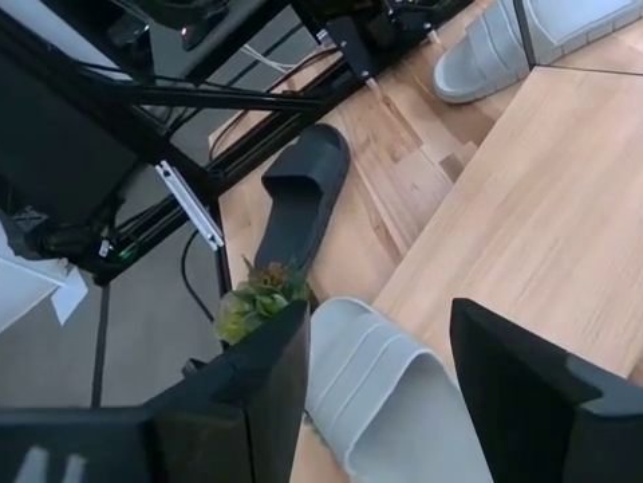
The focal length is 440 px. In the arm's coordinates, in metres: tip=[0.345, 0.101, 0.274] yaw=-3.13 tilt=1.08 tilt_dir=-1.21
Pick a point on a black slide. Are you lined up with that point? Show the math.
Black slide: at (304, 176)
Where the gripper would land, going straight down: (567, 458)
Error right in the image ~ -0.204 m
Error up in the image ~ 0.326 m
Image right, in the arm's axes = (cos(yaw), sin(yaw)) = (cos(-3.13), sin(-3.13)) = (-1.000, -0.012)
Image up, in the arm's axes = (-sin(yaw), cos(yaw)) = (0.012, -1.000)
Move = error right * image right + error up * image up = -0.204 * (-1.000, -0.012) + 0.326 * (0.012, -1.000) = (0.208, -0.324) m
Goal = tip + move = (0.345, 0.101) + (0.208, -0.324) = (0.553, -0.223) m
Distance to move = sqrt(0.208**2 + (-0.324)**2) = 0.385 m
Lined up (within 0.02 m)? 0.385 >= 0.02, so no
